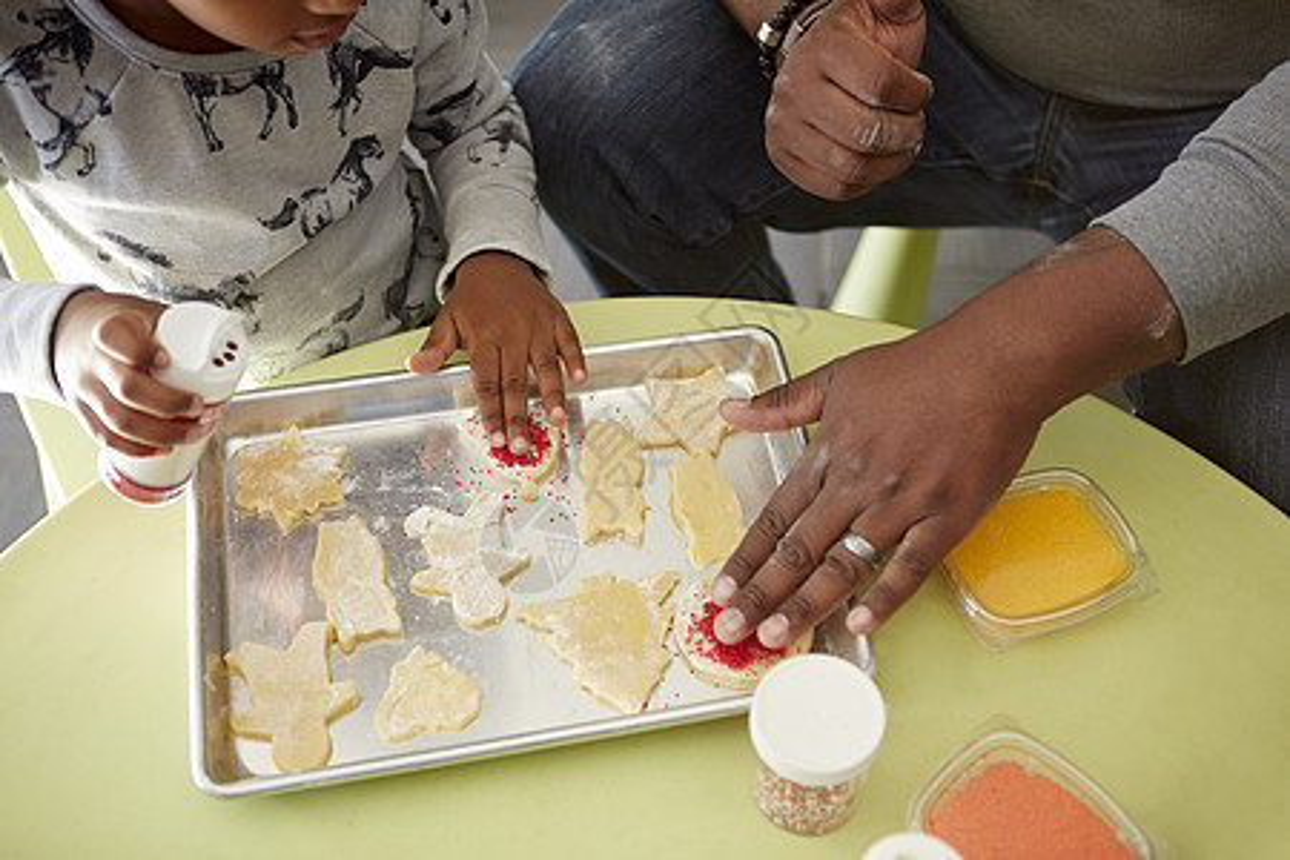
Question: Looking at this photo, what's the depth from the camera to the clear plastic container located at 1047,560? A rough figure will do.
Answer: The clear plastic container located at 1047,560 sits about 106 centimetres away.

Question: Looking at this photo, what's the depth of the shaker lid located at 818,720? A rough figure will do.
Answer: The shaker lid located at 818,720 sits about 92 centimetres away.

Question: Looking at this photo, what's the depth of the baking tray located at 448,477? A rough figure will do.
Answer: The baking tray located at 448,477 sits about 117 centimetres away.

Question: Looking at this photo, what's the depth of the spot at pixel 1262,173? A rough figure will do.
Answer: The spot at pixel 1262,173 sits about 107 centimetres away.

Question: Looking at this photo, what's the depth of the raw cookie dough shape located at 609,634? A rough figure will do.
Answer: The raw cookie dough shape located at 609,634 sits about 106 centimetres away.

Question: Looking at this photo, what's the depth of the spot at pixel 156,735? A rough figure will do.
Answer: The spot at pixel 156,735 sits about 104 centimetres away.

